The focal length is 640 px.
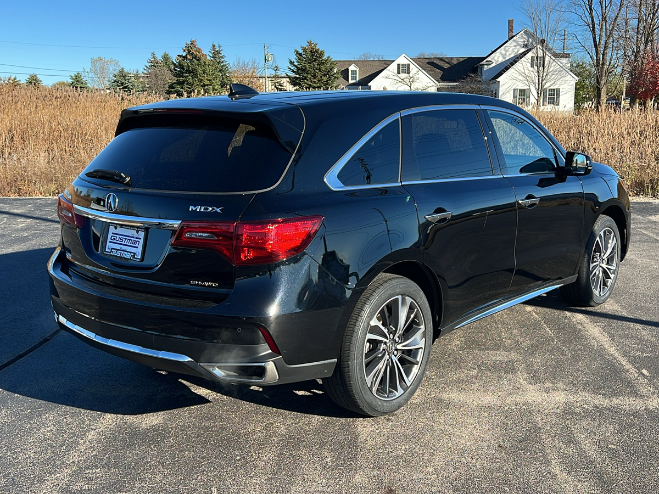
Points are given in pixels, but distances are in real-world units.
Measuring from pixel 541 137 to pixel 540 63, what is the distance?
4100cm

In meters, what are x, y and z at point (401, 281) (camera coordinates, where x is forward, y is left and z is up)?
(3.42, -0.38, -0.18)

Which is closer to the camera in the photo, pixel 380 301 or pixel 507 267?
pixel 380 301

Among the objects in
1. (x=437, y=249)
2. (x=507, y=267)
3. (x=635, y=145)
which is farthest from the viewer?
(x=635, y=145)

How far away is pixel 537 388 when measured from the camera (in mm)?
3883

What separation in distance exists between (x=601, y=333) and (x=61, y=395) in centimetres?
380

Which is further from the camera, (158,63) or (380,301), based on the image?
(158,63)

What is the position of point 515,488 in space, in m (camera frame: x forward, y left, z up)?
(2.83, -0.82, -1.07)

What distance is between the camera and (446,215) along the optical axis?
144 inches

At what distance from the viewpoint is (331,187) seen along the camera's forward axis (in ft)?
10.3

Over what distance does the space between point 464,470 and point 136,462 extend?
5.09 ft

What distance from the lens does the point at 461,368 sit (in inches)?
166

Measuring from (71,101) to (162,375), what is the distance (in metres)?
14.2

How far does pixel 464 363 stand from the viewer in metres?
4.30

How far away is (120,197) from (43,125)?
1349 centimetres

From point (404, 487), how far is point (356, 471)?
0.25m

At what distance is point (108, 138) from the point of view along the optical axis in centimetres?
1526

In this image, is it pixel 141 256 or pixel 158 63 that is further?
pixel 158 63

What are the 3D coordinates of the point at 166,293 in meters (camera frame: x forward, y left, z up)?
(3.05, 0.77, -0.22)

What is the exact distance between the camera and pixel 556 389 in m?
3.86

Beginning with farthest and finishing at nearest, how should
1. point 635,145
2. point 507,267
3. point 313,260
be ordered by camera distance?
point 635,145 → point 507,267 → point 313,260

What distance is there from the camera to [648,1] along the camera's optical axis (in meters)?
31.4

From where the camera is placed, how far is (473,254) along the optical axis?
154 inches
